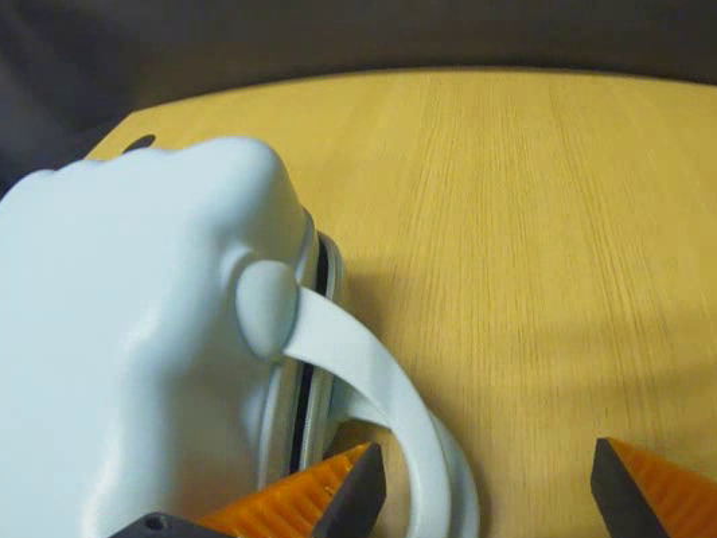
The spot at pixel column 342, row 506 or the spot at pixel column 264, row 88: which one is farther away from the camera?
the spot at pixel column 264, row 88
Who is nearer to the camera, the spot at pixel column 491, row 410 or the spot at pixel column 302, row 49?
the spot at pixel column 491, row 410
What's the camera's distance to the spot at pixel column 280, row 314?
15.7 centimetres
